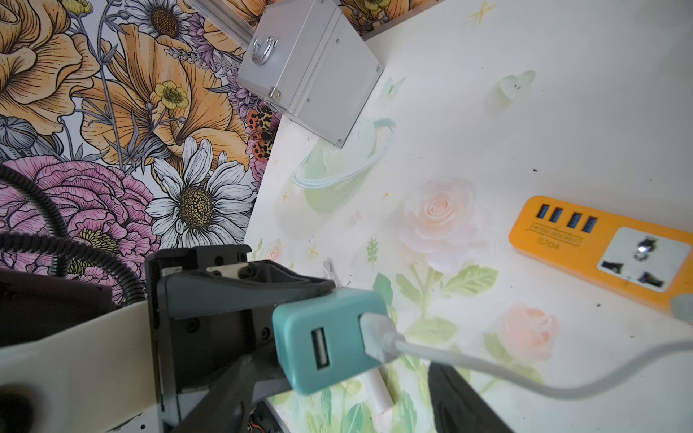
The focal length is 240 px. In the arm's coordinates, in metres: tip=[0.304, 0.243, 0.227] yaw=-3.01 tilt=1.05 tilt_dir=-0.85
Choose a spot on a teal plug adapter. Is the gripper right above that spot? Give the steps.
Teal plug adapter: pixel (318, 340)
Going straight down, the gripper lands at: (349, 363)
Offset right in the image ~ -0.008 m
Offset up in the image ~ 0.008 m
Image right, in the arm's axes = (cos(yaw), sin(yaw)) = (cos(-3.01), sin(-3.01)) = (-0.991, -0.131)
Image up, in the arm's axes = (-sin(yaw), cos(yaw)) = (0.131, -0.991)
Move = offset right * image right + offset up * image up = -0.008 * (-0.991, -0.131) + 0.008 * (0.131, -0.991) = (0.009, -0.007) m
Goal = tip + move = (0.304, 0.243) + (0.009, -0.007) = (0.313, 0.236) m
Distance to move = sqrt(0.009**2 + (-0.007)**2) = 0.011 m
Lined up (within 0.02 m)? 0.011 < 0.02, so yes
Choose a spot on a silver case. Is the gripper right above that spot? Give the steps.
Silver case: pixel (318, 74)
Going straight down, the gripper lands at: (349, 363)
Offset right in the image ~ -0.160 m
Offset up in the image ~ 0.368 m
Image right, in the arm's axes = (cos(yaw), sin(yaw)) = (cos(-3.01), sin(-3.01)) = (-0.991, -0.131)
Image up, in the arm's axes = (-sin(yaw), cos(yaw)) = (0.131, -0.991)
Move = offset right * image right + offset up * image up = -0.160 * (-0.991, -0.131) + 0.368 * (0.131, -0.991) = (0.207, -0.344) m
Goal = tip + move = (0.304, 0.243) + (0.207, -0.344) = (0.511, -0.101) m
Distance to move = sqrt(0.207**2 + (-0.344)**2) = 0.401 m
Lined up (within 0.02 m)? 0.401 >= 0.02, so no
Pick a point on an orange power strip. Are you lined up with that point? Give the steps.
Orange power strip: pixel (612, 248)
Going straight down, the gripper lands at: (349, 363)
Offset right in the image ~ 0.098 m
Offset up in the image ~ 0.066 m
Image right, in the arm's axes = (cos(yaw), sin(yaw)) = (cos(-3.01), sin(-3.01)) = (-0.991, -0.131)
Image up, in the arm's axes = (-sin(yaw), cos(yaw)) = (0.131, -0.991)
Move = offset right * image right + offset up * image up = 0.098 * (-0.991, -0.131) + 0.066 * (0.131, -0.991) = (-0.088, -0.078) m
Goal = tip + move = (0.304, 0.243) + (-0.088, -0.078) = (0.216, 0.165) m
Distance to move = sqrt((-0.088)**2 + (-0.078)**2) = 0.118 m
Lined up (within 0.02 m)? 0.118 >= 0.02, so no
